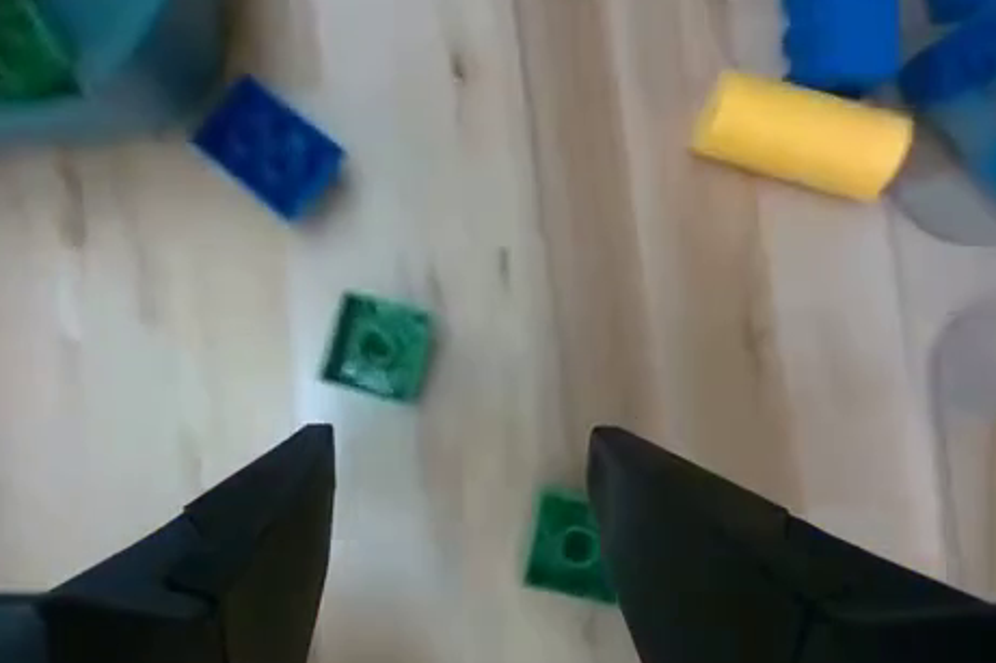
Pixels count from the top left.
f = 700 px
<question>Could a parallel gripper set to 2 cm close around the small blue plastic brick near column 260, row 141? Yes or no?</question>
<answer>No</answer>
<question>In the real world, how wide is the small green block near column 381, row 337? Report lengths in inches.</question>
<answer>Approximately 1.3 in.</answer>
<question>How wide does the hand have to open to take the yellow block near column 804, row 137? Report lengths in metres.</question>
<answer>About 0.029 m, judging by the image.</answer>
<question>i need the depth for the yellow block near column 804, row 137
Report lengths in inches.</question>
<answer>Close to 9.0 in.</answer>
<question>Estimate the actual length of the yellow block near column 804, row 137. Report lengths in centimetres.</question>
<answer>Somewhere around 6.4 cm.</answer>
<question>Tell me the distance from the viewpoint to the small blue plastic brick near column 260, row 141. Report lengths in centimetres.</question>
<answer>The depth is 24.4 cm.</answer>
